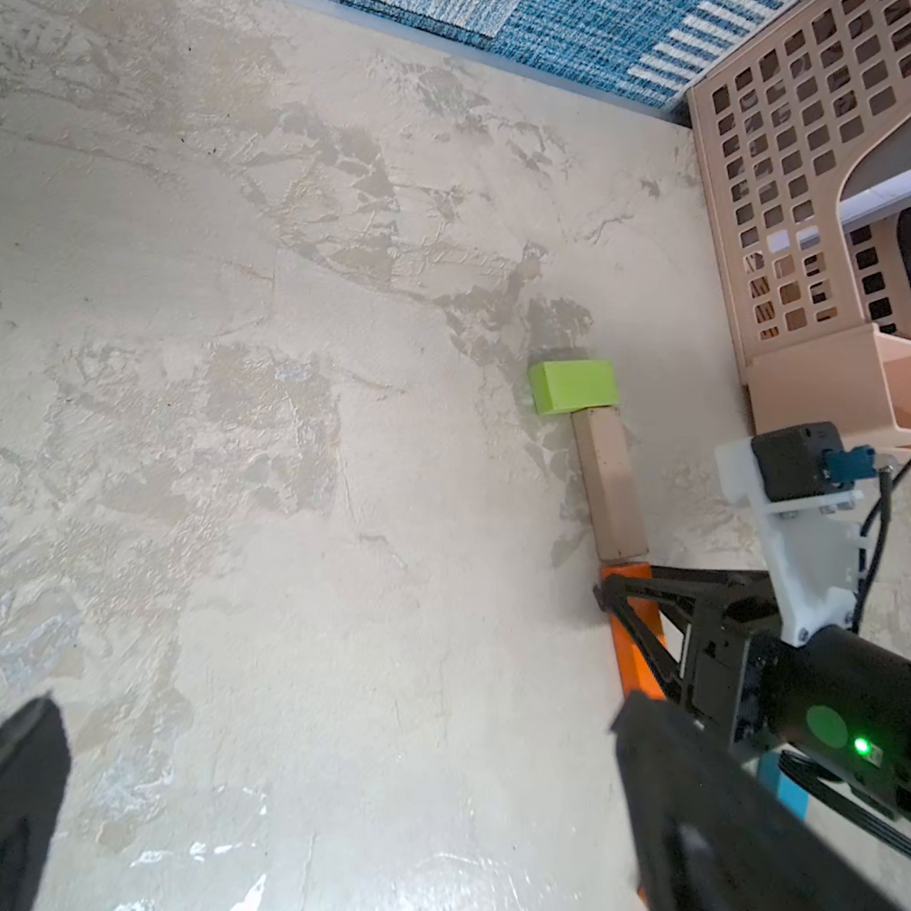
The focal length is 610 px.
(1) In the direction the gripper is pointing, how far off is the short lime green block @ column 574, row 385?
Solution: 282 mm
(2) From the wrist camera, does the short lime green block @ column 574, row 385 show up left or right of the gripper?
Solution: right
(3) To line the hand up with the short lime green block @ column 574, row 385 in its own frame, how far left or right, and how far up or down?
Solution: right: 132 mm, down: 84 mm
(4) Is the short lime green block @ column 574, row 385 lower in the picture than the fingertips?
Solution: no
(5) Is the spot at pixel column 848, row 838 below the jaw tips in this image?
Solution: yes
